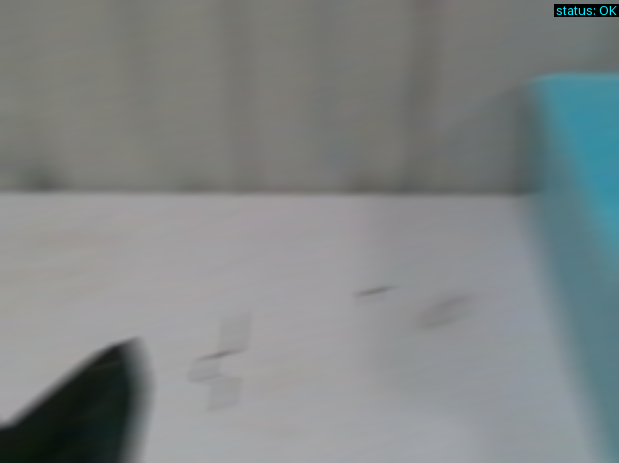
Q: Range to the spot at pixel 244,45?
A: 523mm
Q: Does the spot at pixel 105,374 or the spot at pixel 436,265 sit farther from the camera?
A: the spot at pixel 436,265
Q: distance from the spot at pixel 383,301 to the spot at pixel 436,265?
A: 49mm
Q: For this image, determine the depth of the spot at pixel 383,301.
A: 507mm
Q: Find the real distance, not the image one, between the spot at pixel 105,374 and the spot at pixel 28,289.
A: 463mm
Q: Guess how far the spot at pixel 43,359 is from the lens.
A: 484mm
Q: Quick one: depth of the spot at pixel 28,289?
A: 534mm
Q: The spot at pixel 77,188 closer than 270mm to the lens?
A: no
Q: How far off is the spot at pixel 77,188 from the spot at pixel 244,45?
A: 174mm
